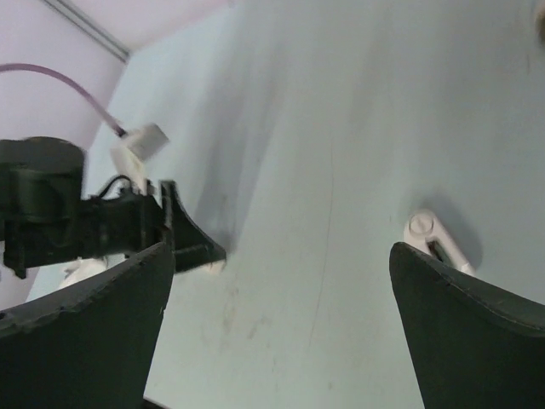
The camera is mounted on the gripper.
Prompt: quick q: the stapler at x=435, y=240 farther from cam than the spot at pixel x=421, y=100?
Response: No

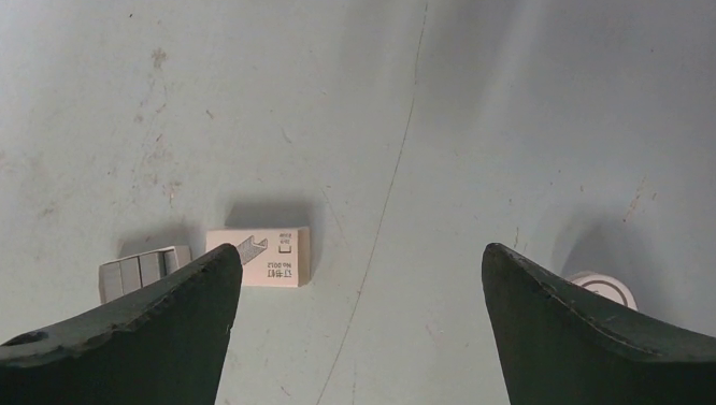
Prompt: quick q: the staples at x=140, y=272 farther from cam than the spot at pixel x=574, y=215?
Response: Yes

